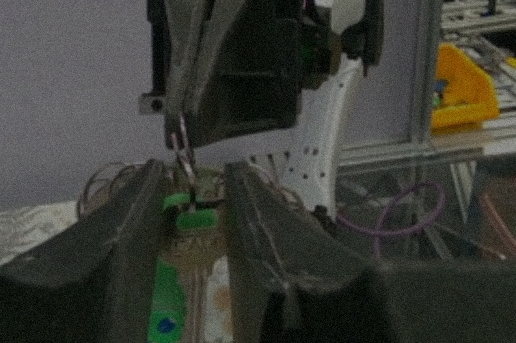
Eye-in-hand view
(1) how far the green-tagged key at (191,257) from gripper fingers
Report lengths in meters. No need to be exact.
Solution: It measures 0.03 meters.
